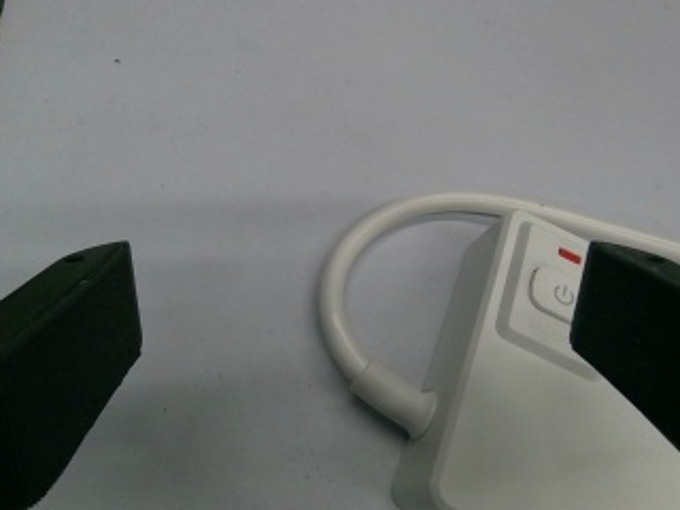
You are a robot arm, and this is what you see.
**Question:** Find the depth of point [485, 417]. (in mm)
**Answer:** The camera is 109 millimetres from point [485, 417].

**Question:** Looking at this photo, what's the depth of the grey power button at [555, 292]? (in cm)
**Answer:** That's 12.5 centimetres.

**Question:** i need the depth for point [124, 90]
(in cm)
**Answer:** It's roughly 15.8 centimetres from the lens.

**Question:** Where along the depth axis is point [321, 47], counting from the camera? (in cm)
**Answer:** 18.7 centimetres, roughly.

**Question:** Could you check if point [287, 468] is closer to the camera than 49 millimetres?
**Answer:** No

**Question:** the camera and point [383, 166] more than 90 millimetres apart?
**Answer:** Yes

